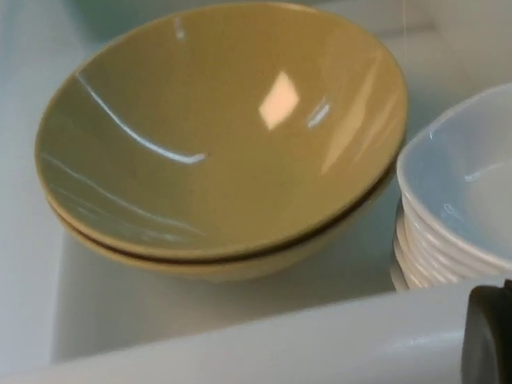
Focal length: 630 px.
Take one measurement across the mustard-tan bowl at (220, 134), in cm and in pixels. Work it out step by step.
True size ≈ 20.9 cm
Edge pixels: (35, 161), (406, 102)
Apparent size = √((406 - 35)² + (161 - 102)²) = 376 px
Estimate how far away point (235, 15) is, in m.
0.450
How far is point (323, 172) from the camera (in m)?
0.408
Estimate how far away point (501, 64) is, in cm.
48.7
